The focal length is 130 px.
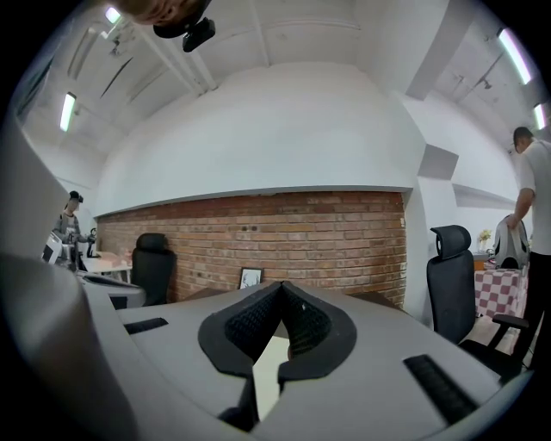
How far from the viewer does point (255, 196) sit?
2.878ft

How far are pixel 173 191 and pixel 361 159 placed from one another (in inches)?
53.42

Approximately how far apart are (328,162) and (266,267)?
74.4 cm

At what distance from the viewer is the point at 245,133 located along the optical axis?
0.813 meters

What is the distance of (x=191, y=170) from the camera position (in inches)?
33.24

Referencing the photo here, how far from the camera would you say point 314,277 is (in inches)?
29.35

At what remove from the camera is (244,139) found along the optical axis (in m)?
0.807

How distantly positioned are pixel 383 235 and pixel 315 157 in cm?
66.3

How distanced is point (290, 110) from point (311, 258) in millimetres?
1051

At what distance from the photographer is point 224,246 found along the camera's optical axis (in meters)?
0.858

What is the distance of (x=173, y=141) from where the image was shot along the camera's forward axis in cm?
95.9

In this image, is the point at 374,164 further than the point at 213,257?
No

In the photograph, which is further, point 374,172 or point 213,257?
point 213,257

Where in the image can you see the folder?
(267, 363)

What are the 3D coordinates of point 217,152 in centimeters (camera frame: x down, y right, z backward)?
(-48.4, -46.3, -82.7)

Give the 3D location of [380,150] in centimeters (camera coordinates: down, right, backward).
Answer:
(-44.3, 63.3, -65.4)

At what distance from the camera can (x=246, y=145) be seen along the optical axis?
794mm

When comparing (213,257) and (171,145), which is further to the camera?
(171,145)
